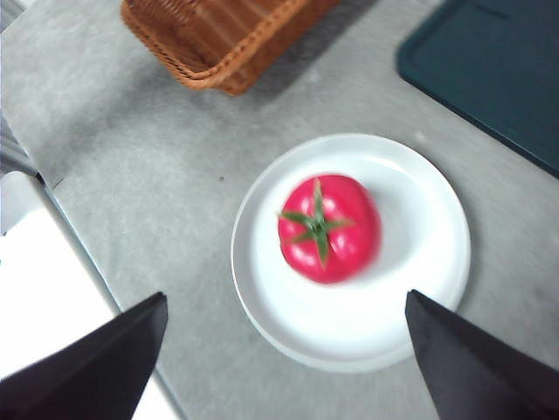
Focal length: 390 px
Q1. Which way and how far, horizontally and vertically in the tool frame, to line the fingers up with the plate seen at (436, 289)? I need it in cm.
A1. right by 10.8; down by 8.5

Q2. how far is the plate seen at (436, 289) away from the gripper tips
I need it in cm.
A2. 19.7

